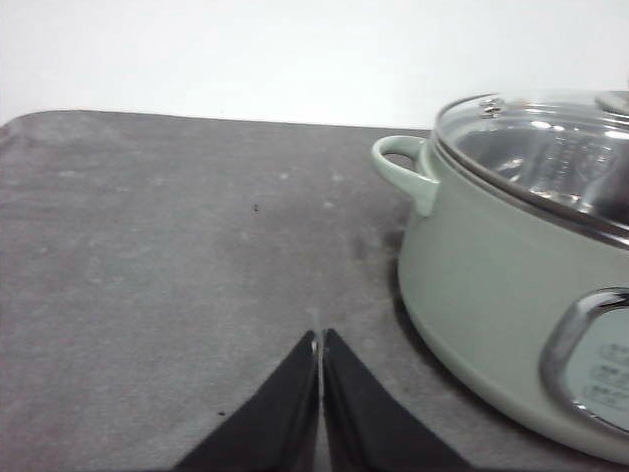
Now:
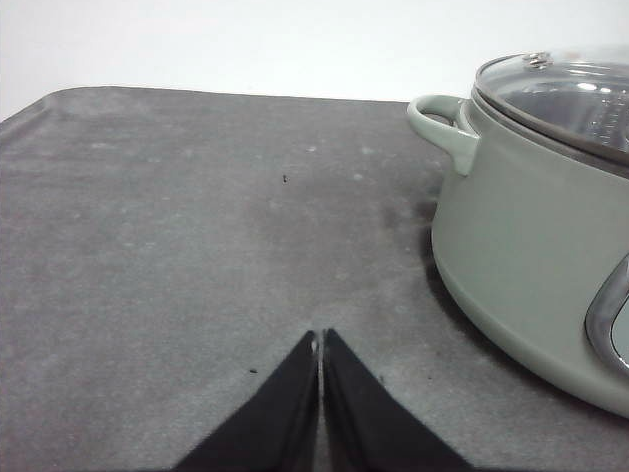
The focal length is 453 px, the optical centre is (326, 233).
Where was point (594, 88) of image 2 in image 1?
[548, 126]
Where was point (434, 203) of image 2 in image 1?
[401, 234]
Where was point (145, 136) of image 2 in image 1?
[114, 163]
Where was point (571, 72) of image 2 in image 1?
[525, 111]
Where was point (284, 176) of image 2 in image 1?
[255, 205]
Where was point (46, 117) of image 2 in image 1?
[12, 143]
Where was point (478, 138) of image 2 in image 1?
[437, 183]
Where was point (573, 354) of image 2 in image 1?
[529, 392]
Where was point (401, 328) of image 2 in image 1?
[369, 363]
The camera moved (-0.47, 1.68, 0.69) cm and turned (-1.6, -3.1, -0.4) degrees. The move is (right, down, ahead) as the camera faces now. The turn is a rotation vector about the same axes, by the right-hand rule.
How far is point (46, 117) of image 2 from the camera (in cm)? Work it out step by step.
Match in image 1: (12, 143)
Lens distortion: small
Corrected for the turn = (12, 143) rotated by (1.6, 3.1, 0.4) degrees = (46, 131)
Shift in y = 131 − 117 = 14 px
Pixels from centre = 131 − 233 = -102 px
Depth = (focal length × move down − pixels from centre × move ahead) ÷ shift = (453 × 1.68 − (-102) × 0.69) ÷ 14 = (761.04 − (-70.38)) ÷ 14 = 831.42 ÷ 14 = 59.4 cm
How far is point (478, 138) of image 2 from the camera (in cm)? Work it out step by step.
Match in image 1: (437, 183)
Lens distortion: small
Corrected for the turn = (437, 183) rotated by (1.6, 3.1, 0.4) degrees = (464, 170)
Shift in y = 170 − 138 = 32 px
Pixels from centre = 170 − 233 = -63 px
Depth = (focal length × move down − pixels from centre × move ahead) ÷ shift = (453 × 1.68 − (-63) × 0.69) ÷ 32 = (761.04 − (-43.47)) ÷ 32 = 804.51 ÷ 32 = 25.1 cm
